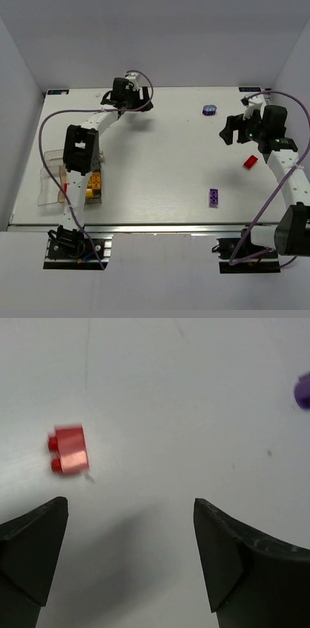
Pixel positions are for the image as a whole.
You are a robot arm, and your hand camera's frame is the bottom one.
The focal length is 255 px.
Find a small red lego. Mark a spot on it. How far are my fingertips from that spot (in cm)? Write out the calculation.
Where the fingertips would meet: at (129, 504), depth ≈ 14.9 cm
Small red lego: at (68, 448), depth ≈ 17.5 cm
Ahead = object depth − fingertip depth = 17.5 − 14.9 = 2.6 cm
Right of the fingertips ≈ -4.3 cm
Down from the fingertips ≈ -3.5 cm
Straight-line distance = √(ahead² + right² + down²) = √(2.6² + (-4.3)² + (-3.5)²) = 6.1 cm
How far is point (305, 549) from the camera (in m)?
0.08
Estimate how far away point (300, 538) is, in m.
0.29
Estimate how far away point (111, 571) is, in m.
0.21
